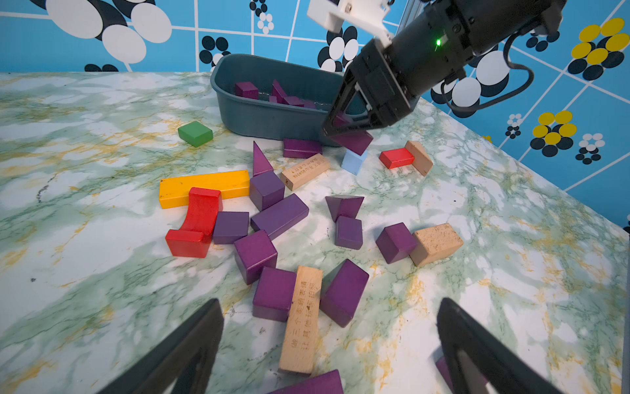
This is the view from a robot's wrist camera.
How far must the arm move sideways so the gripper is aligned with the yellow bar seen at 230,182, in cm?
11.2 cm to the left

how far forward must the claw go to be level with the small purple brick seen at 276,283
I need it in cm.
approximately 6.6 cm

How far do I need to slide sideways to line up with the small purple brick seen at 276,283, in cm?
4.1 cm to the left

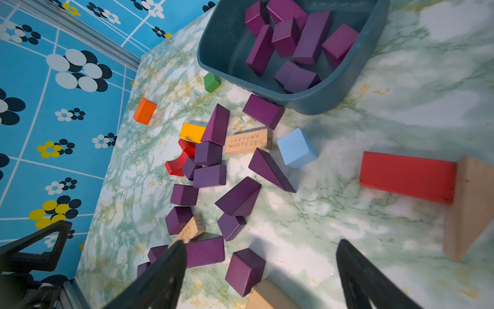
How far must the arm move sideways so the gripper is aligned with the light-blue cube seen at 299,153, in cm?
4.3 cm to the right

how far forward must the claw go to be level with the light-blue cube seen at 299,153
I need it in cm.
approximately 9.6 cm

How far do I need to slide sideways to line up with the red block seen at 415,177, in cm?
12.6 cm to the right

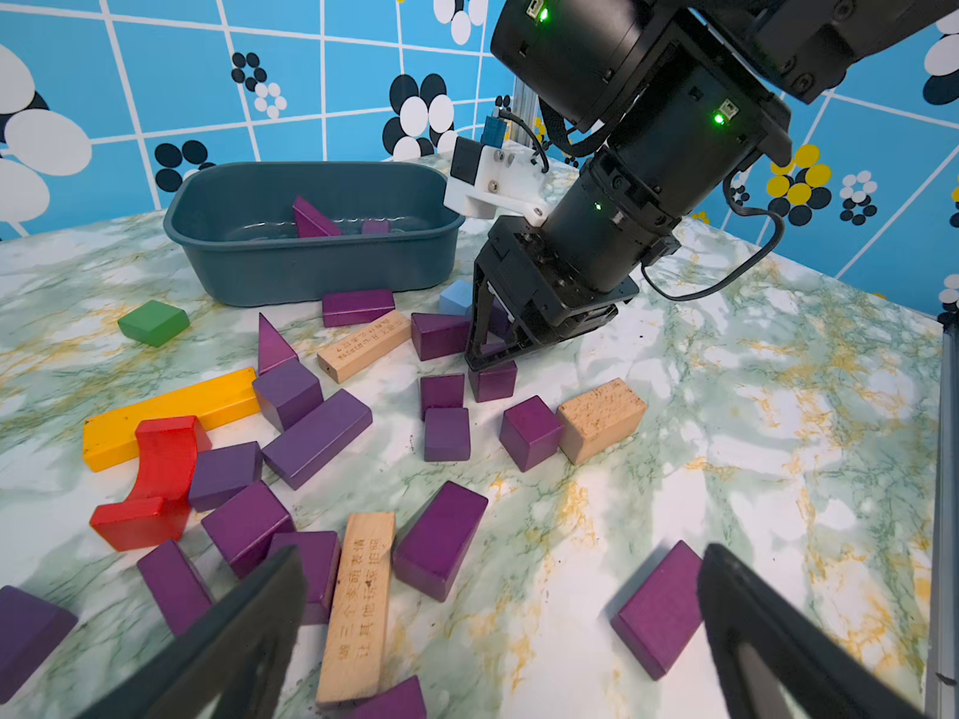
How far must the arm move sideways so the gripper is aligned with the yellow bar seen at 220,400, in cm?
17.8 cm to the left

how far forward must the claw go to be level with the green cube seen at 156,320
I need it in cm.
approximately 21.7 cm

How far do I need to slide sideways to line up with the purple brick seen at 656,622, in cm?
8.0 cm to the right

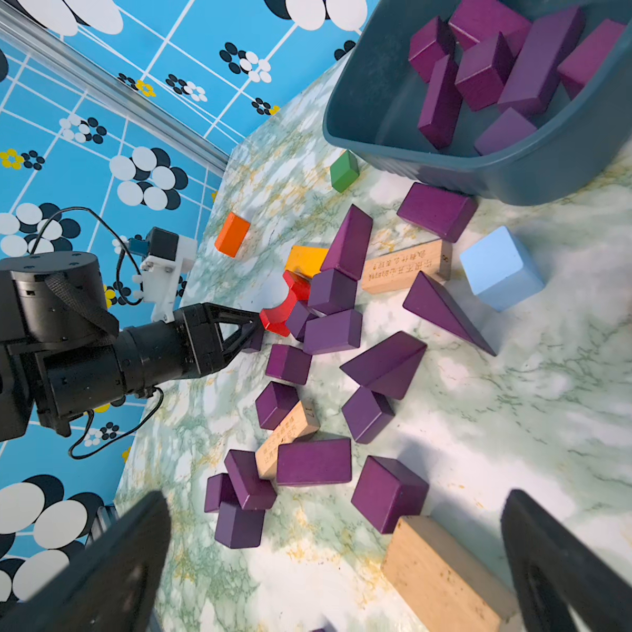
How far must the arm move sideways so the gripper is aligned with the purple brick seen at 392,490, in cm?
3.6 cm to the right

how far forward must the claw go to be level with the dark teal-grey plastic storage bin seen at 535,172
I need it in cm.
approximately 12.8 cm

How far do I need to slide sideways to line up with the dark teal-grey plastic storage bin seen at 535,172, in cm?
10.5 cm to the right

